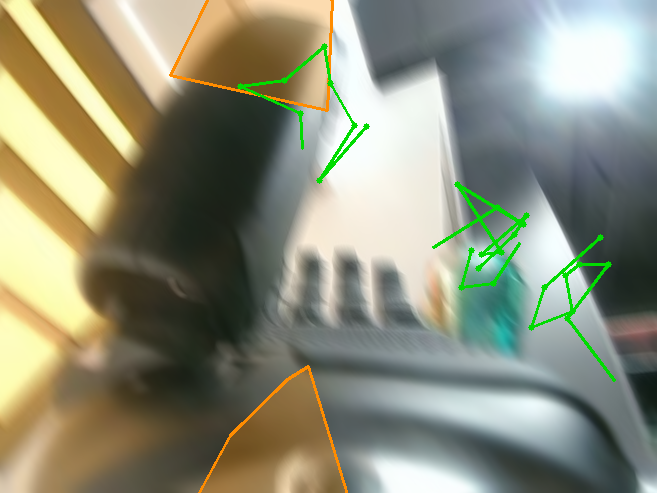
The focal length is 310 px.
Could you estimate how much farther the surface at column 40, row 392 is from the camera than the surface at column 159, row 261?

486 millimetres.

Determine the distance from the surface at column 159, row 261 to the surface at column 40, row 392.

702 millimetres.

